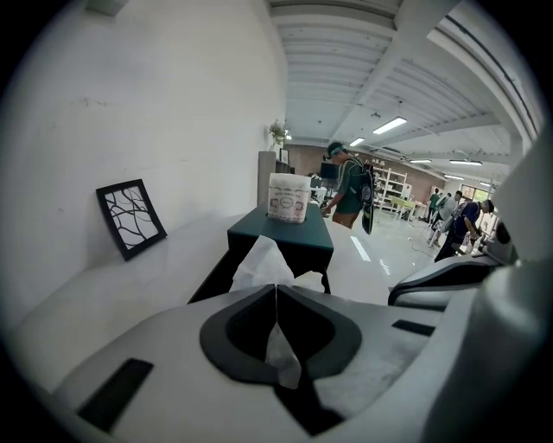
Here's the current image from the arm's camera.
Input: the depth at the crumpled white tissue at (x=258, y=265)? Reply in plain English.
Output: Maybe 126 mm.
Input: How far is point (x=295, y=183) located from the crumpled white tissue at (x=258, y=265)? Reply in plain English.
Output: My estimate is 141 mm.
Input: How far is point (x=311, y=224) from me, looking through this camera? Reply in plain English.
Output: Somewhere near 221 mm.
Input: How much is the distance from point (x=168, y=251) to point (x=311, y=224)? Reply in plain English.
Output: About 287 mm.
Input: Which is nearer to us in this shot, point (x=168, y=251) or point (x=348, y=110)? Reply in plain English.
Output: Point (x=168, y=251).
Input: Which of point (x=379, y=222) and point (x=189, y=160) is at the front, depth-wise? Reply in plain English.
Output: That would be point (x=189, y=160).
